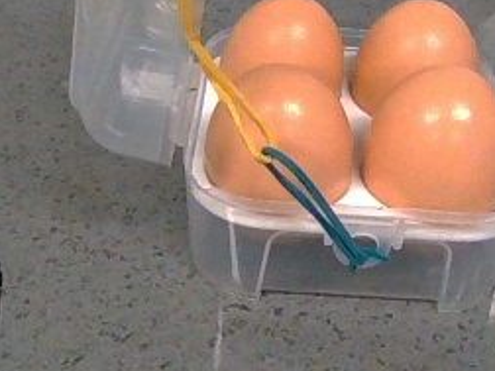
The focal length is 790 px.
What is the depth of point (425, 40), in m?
0.250
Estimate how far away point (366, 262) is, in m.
0.213
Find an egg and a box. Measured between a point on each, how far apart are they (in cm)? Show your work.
Egg: pixel (439, 152), depth: about 21.0 cm
Box: pixel (142, 97), depth: about 20.0 cm
Gap in the image plane: about 7.9 cm
Depth gap = 21.0 - 20.0 = 1.0 cm
Straight-line distance = sqrt(gap in the image plane^2 + depth gap^2) = sqrt(7.9^2 + 1.0^2) = 8.0 cm
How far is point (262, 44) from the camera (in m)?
0.249
